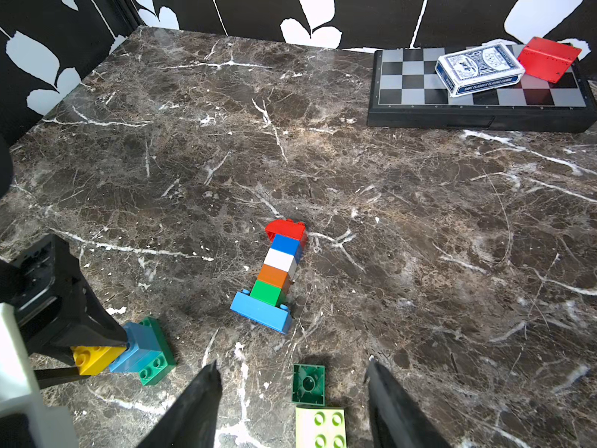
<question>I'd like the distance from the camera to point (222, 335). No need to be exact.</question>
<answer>~29 centimetres.</answer>
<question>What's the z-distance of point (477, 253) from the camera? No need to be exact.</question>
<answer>~30 centimetres.</answer>
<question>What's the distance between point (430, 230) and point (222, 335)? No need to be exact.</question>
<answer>~28 centimetres.</answer>
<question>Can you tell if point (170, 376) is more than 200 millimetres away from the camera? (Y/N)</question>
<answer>Y.</answer>
